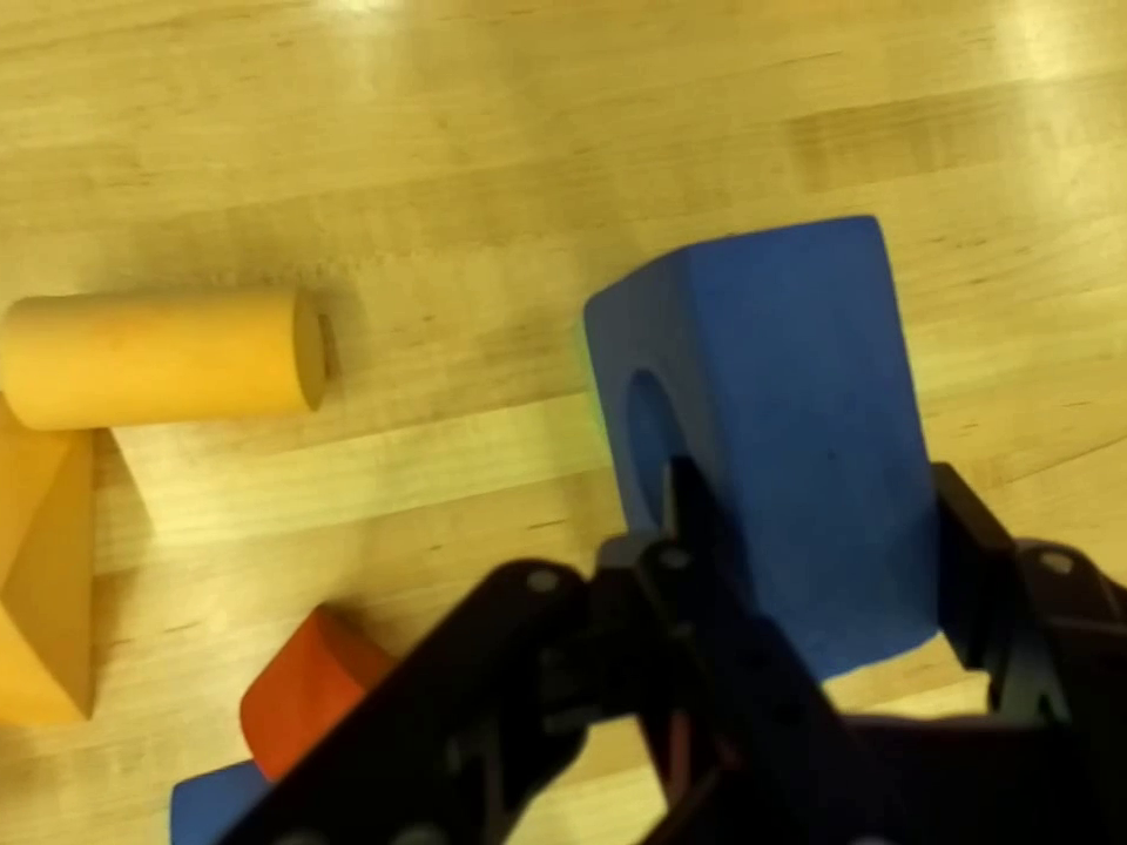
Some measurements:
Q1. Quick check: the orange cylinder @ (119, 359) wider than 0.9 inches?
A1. yes

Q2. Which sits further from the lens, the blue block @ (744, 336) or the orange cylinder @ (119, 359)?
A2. That would be the orange cylinder.

